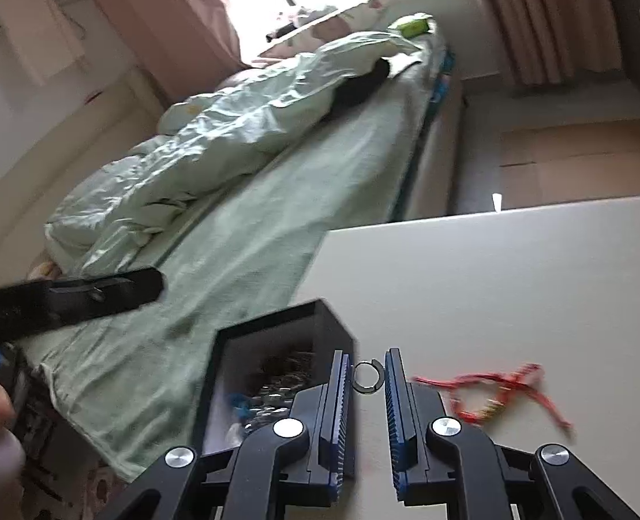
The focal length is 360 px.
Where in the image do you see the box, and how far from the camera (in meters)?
(334, 329), 0.249 meters

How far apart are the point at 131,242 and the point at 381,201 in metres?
0.683

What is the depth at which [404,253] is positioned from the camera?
1.084ft

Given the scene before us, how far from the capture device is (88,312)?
13.5 centimetres

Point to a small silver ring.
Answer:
[360,378]

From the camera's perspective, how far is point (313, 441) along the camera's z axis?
0.076m

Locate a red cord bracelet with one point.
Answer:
[490,392]

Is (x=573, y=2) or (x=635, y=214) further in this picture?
(x=573, y=2)

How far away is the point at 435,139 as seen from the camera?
34.79 inches

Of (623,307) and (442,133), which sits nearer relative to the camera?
(623,307)

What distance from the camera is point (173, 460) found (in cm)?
6.4

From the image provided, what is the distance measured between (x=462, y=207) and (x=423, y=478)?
107.2 cm

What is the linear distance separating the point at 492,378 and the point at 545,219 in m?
0.156

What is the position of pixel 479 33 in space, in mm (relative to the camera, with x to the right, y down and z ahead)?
(698, -1065, 1280)

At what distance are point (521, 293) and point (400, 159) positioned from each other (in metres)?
0.472

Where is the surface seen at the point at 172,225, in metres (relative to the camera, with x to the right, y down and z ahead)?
(-0.372, -0.088, 0.838)

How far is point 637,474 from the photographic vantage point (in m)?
0.104

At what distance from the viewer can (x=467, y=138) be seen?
1.294 meters

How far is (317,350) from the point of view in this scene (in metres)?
0.214
